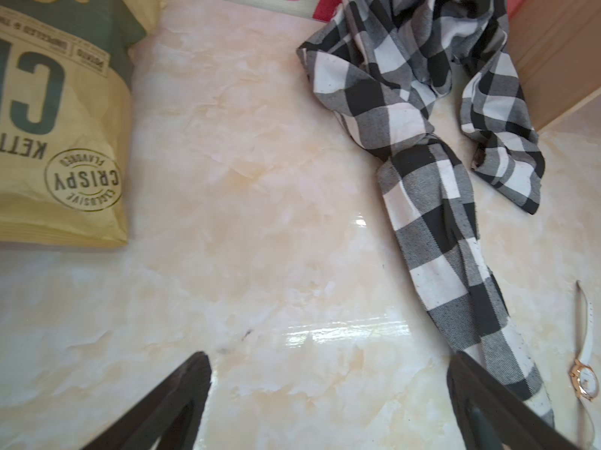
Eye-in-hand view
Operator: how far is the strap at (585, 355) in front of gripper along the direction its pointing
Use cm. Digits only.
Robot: 13.5
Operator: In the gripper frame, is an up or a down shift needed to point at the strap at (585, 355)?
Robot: down
